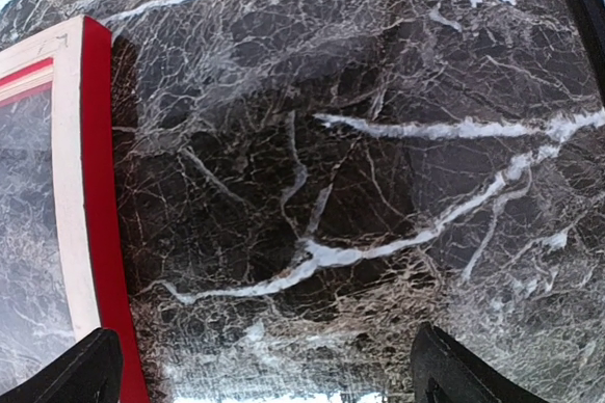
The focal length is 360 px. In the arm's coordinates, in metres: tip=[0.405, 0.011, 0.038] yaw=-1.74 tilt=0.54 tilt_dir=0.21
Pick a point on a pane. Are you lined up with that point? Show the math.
Pane: pixel (7, 327)
Where the gripper would land: (282, 322)
Offset right in the image ≈ -0.157 m
Offset up in the image ≈ -0.033 m
Image right, in the arm's axes = (cos(yaw), sin(yaw)) = (cos(-1.74), sin(-1.74)) = (-0.168, -0.986)
Image up, in the arm's axes = (-sin(yaw), cos(yaw)) = (0.986, -0.168)
Move = offset right × image right + offset up × image up = -0.157 × (-0.168, -0.986) + (-0.033) × (0.986, -0.168) = (-0.006, 0.160) m
Goal = tip + move = (0.405, 0.011) + (-0.006, 0.160) = (0.399, 0.171) m
Distance to move = √((-0.006)² + 0.160²) = 0.160 m
Lined up (within 0.02 m)? 0.160 ≥ 0.02, so no
